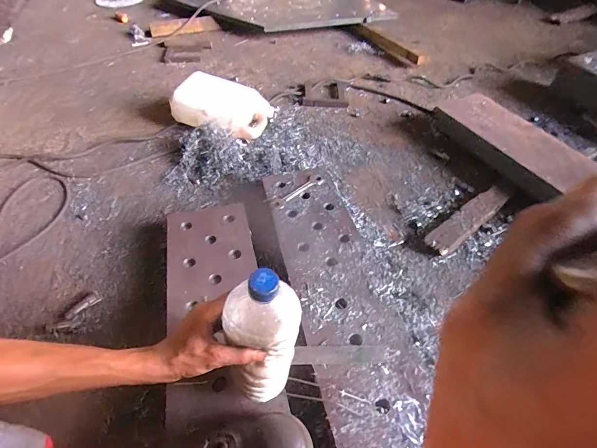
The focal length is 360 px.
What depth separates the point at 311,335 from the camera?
0.680 meters

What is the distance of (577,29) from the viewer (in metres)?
1.985

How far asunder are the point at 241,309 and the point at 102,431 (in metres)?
0.457

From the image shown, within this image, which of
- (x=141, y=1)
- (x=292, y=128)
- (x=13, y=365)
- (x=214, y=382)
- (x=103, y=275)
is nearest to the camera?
(x=13, y=365)

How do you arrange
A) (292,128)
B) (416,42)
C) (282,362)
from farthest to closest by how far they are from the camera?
(416,42), (292,128), (282,362)

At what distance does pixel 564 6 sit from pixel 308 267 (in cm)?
233.8

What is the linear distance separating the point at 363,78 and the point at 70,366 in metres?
1.436

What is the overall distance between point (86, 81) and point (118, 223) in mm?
872

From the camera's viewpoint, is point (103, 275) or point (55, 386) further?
point (103, 275)

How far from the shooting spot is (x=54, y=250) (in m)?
0.910

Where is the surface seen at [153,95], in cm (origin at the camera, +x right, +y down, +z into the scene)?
(-57.5, -50.8, 142.3)

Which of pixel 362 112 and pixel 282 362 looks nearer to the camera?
pixel 282 362

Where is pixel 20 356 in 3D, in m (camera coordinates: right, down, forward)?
(-0.278, 0.133, 0.360)

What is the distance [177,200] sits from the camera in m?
1.042

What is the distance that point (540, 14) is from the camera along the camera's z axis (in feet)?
6.909

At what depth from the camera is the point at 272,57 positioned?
1.620m

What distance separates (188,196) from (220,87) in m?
0.430

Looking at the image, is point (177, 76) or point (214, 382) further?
point (177, 76)

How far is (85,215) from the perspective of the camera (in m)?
0.989

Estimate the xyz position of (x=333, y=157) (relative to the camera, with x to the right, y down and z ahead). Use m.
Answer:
(0.114, -0.220, 1.180)

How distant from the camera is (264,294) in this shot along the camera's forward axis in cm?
35.9

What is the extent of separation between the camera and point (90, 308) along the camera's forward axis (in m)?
0.795

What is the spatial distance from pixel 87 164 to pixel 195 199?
391 millimetres
